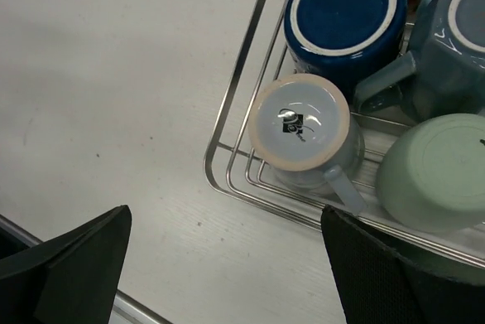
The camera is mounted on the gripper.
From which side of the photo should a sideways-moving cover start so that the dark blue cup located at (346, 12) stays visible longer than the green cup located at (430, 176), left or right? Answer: right
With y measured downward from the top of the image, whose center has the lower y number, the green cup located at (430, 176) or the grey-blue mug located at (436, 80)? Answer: the grey-blue mug
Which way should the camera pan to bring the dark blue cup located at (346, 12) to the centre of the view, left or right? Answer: right
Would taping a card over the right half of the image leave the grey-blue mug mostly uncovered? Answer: no
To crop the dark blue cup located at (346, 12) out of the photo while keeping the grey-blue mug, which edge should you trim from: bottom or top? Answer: top
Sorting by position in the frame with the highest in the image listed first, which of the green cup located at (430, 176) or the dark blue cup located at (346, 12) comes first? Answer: the dark blue cup
